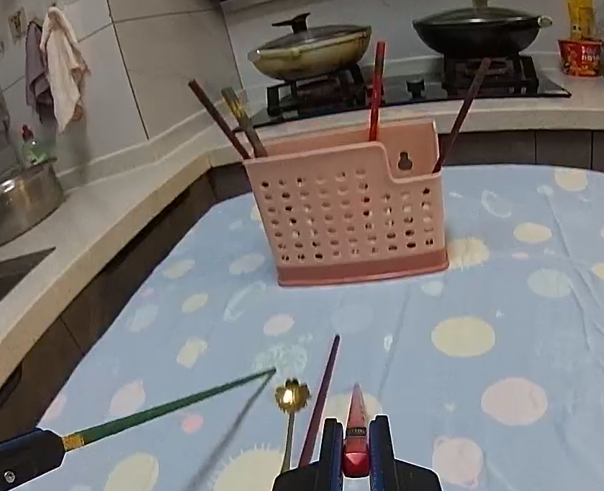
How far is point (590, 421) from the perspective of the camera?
24.3 centimetres

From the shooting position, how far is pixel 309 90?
1.126 m

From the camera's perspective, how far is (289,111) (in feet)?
3.584

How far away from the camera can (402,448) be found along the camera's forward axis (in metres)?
0.275

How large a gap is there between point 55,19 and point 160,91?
0.346 m

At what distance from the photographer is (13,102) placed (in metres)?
1.012

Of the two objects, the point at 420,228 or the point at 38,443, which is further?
the point at 420,228

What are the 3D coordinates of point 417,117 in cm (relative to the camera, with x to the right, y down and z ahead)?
(21.2, -25.1, 81.2)

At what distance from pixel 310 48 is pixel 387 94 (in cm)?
21.0

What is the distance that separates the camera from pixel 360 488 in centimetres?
25.4

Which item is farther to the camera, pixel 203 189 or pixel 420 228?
pixel 203 189

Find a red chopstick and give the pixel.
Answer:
[355, 433]

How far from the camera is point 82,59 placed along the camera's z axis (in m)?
0.910

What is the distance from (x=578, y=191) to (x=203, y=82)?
1048mm

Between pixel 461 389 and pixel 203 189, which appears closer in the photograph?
pixel 461 389

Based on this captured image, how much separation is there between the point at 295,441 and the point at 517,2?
1359mm

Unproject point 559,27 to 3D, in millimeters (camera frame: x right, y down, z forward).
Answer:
(745, -712, 1094)

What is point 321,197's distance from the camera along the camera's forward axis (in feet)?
1.405
